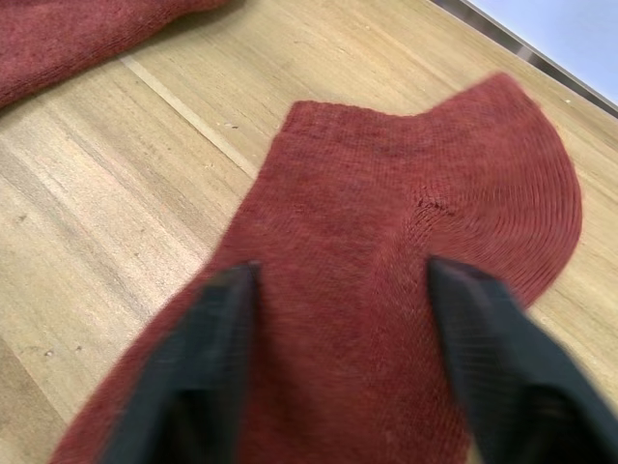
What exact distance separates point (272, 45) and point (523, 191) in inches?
4.43

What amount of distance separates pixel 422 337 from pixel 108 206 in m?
0.101

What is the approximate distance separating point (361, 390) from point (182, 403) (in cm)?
4.2

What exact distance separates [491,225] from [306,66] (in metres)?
0.097

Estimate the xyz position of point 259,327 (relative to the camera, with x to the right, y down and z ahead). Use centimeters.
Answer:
(-1.2, 2.4, 9.1)

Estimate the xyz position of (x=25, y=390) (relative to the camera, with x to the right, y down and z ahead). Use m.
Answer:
(-0.073, 0.042, 0.096)

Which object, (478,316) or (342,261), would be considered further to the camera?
(342,261)

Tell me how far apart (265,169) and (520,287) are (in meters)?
0.085

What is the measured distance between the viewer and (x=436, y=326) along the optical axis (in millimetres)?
93

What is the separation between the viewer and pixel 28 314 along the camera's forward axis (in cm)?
10.3

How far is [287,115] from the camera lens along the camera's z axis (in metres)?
0.138

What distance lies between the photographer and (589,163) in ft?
0.440

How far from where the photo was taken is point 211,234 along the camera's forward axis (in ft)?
0.383

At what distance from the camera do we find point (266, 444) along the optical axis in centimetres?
8.1

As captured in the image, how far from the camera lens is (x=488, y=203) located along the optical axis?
0.364 ft

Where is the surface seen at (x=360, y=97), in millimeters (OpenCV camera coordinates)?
(20, -52, 149)

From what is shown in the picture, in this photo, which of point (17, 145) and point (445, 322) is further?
point (17, 145)

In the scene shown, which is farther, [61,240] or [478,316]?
[61,240]

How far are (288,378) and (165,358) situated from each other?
31 mm

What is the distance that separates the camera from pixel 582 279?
4.81 inches

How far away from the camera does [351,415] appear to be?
0.083 m
